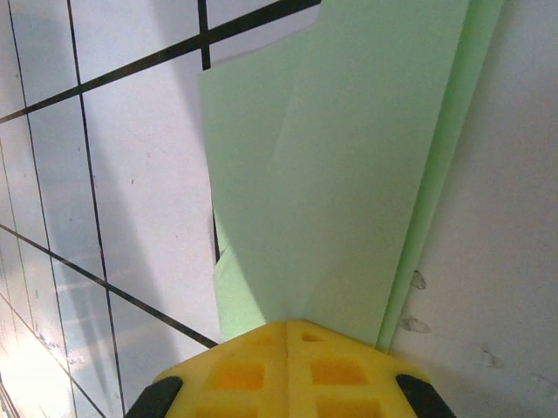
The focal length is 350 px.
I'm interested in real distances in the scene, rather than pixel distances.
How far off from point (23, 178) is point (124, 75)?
192 millimetres

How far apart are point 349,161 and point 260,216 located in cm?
3.2

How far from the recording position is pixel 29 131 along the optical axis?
0.768ft

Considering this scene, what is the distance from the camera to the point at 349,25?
2.72 inches

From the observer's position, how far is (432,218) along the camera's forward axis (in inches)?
2.53

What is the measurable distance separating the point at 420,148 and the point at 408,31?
0.069 ft

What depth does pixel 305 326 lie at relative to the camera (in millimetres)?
85

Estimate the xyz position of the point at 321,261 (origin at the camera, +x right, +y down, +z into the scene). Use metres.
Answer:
(0.010, 0.012, 0.083)

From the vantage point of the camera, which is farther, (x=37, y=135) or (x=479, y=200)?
(x=37, y=135)

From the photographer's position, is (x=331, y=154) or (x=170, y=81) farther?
(x=170, y=81)

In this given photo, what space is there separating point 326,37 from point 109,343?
0.197 meters

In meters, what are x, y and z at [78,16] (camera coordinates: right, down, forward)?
(-0.090, -0.088, 0.153)

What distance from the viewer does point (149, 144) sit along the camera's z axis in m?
0.129

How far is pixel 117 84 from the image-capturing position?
0.453ft

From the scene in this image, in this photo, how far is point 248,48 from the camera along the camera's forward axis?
8.8 cm

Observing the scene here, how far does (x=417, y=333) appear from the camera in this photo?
2.76 inches

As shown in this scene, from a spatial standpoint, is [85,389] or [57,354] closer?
[85,389]

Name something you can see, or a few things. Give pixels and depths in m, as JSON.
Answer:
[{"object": "plane", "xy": [349, 174], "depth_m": 0.075}]
